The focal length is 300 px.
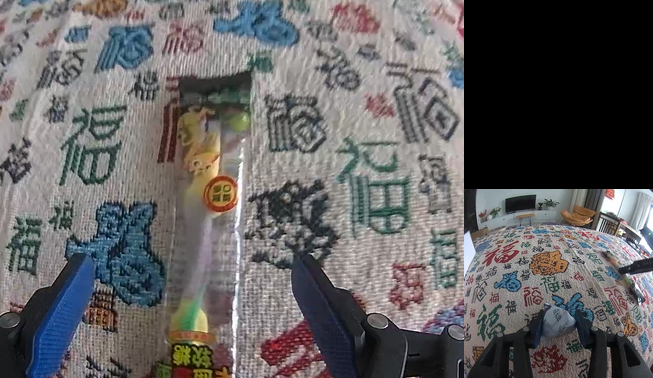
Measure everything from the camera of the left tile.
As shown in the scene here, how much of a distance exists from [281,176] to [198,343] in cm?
9.1

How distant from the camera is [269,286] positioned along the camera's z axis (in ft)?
0.46

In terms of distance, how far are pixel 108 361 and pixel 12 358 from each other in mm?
98

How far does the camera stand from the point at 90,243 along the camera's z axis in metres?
0.15

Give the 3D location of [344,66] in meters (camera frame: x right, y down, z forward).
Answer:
(0.076, -0.077, 0.178)

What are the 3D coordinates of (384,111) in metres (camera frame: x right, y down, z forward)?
(0.095, -0.045, 0.167)

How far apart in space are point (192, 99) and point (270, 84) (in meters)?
0.05

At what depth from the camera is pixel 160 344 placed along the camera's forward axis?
132 mm

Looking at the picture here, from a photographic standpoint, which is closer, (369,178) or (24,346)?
(24,346)

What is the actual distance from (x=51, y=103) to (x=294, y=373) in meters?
0.23

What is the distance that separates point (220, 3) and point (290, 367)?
244mm

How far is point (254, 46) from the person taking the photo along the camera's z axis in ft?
0.61

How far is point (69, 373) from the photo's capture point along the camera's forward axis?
0.419 ft

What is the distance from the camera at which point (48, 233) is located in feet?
0.51

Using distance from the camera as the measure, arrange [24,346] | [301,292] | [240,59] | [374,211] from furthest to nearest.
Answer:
[240,59], [374,211], [301,292], [24,346]

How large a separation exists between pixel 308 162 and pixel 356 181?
0.03m

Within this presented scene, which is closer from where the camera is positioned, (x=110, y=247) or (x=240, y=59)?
(x=110, y=247)

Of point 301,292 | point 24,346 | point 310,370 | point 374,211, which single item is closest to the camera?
point 24,346

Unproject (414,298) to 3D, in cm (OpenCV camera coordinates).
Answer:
(9.8, 5.7, 13.3)

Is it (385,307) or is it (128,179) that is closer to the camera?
(385,307)

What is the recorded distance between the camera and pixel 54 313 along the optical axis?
70 mm

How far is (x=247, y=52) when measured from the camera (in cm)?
18.5

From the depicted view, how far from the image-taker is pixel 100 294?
5.64 inches
